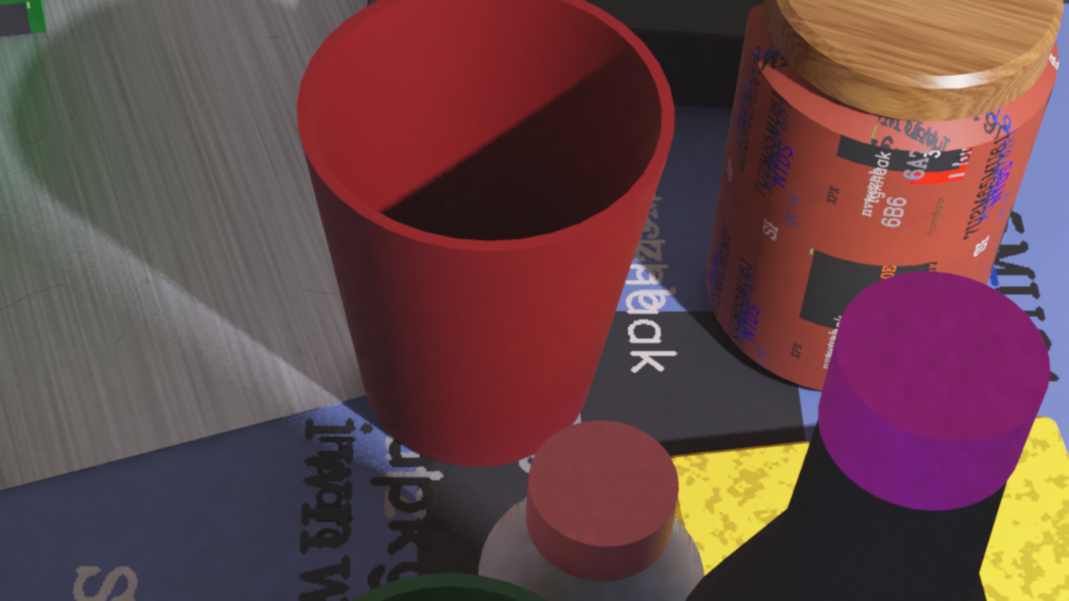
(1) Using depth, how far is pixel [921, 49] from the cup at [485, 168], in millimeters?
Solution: approximately 128mm
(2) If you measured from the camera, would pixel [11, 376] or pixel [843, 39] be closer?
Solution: pixel [843, 39]
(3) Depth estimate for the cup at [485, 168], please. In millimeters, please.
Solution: approximately 557mm
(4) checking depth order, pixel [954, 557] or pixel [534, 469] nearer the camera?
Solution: pixel [954, 557]
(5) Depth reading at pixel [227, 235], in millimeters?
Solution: approximately 599mm
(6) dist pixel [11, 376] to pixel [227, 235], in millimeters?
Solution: approximately 75mm
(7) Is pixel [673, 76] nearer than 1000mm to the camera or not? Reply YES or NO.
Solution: YES
